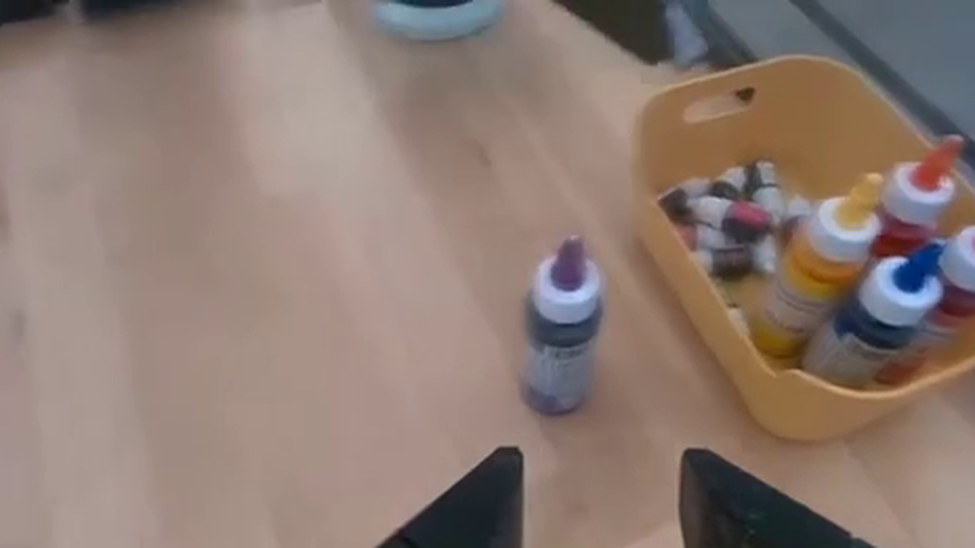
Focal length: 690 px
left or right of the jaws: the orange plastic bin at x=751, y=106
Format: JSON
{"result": "right"}
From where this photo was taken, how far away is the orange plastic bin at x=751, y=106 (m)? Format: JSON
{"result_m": 0.407}
